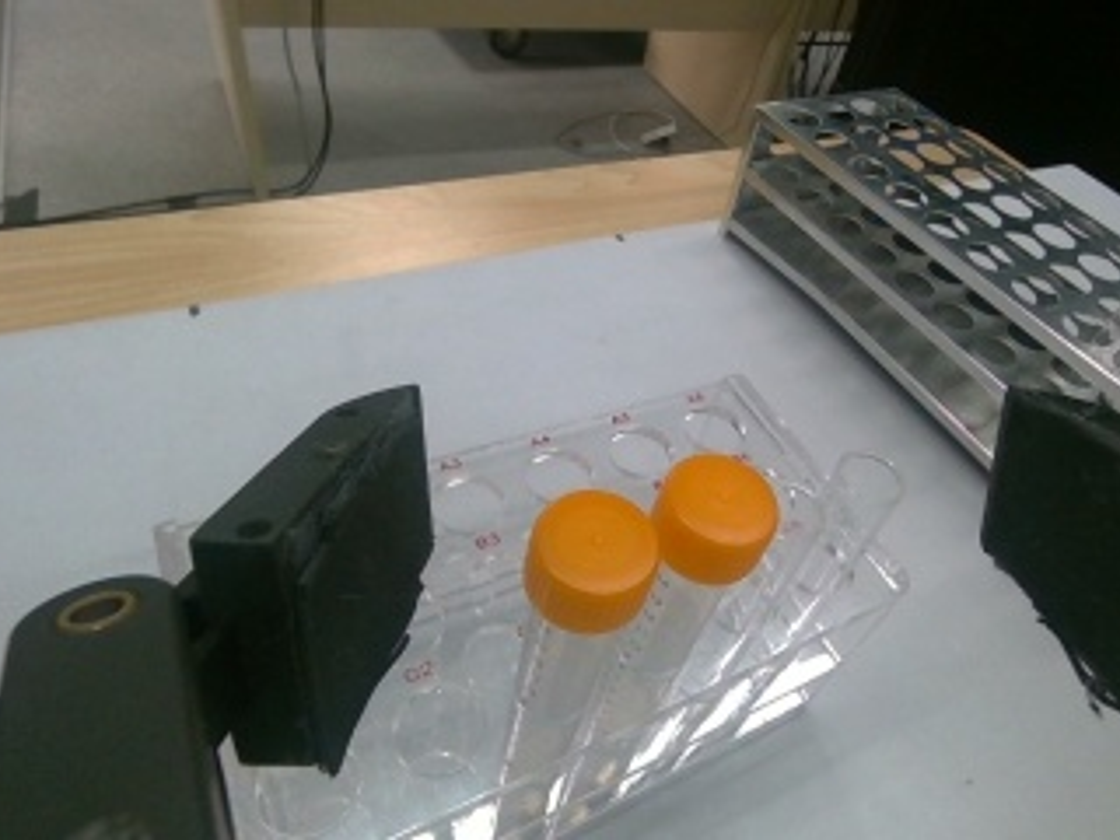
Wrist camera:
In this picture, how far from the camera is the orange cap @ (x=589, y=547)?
4.6 inches
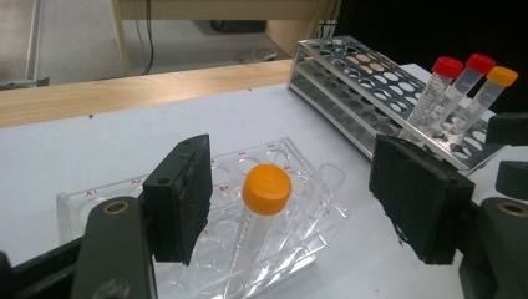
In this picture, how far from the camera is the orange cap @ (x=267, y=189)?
4.5 inches
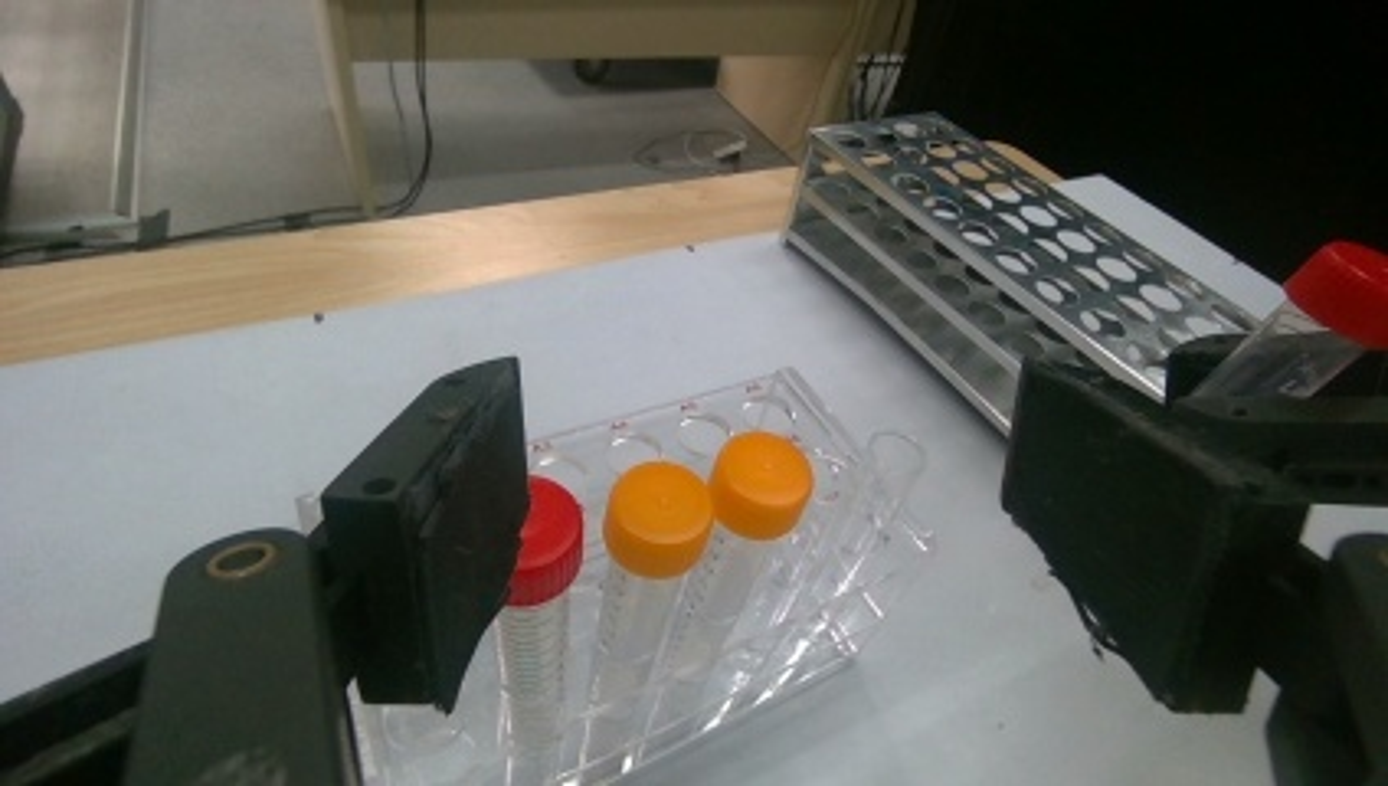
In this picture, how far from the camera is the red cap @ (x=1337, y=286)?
5.2 inches
